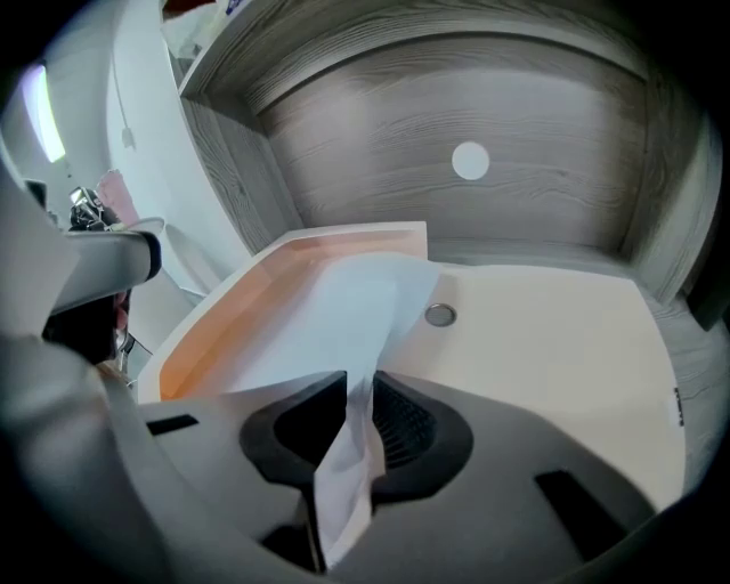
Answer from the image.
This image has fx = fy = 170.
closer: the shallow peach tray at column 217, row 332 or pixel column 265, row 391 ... pixel column 265, row 391
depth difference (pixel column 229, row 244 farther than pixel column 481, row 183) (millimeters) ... 67
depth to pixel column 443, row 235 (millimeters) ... 251
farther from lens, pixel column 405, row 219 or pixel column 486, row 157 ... pixel column 405, row 219
